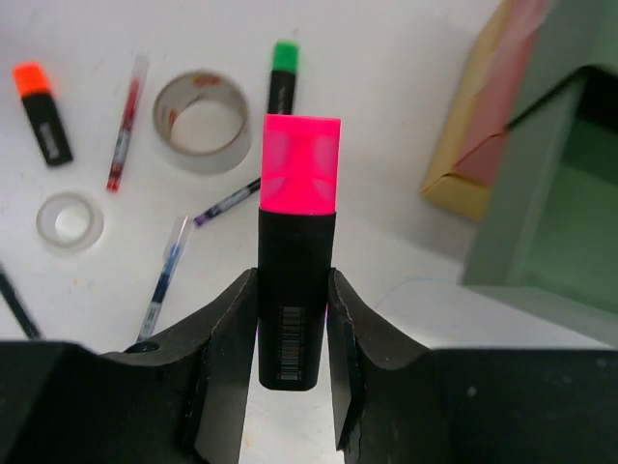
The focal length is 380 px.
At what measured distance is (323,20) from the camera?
41.2 cm

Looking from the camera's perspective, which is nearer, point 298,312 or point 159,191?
point 298,312

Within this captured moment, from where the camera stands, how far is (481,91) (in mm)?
309

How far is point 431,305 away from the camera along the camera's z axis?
1.200 feet

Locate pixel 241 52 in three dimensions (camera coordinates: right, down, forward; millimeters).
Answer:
(-71, -196, 398)

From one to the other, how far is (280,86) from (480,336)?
1.034ft

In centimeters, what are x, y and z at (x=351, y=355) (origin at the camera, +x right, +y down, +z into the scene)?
(0.8, 2.2, 6.9)

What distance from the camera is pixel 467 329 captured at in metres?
0.36

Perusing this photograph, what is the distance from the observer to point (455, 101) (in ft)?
1.28

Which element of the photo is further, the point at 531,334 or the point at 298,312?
the point at 531,334

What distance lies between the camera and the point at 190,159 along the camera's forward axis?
337 millimetres

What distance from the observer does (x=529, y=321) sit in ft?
1.22

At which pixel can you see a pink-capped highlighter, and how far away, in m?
(297, 280), 0.136 m

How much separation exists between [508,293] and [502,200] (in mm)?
50

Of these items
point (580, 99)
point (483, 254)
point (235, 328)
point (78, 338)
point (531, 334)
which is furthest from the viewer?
point (531, 334)

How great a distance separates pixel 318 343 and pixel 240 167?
0.26m

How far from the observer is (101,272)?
1.142 ft

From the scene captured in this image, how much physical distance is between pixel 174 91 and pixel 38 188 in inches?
6.34
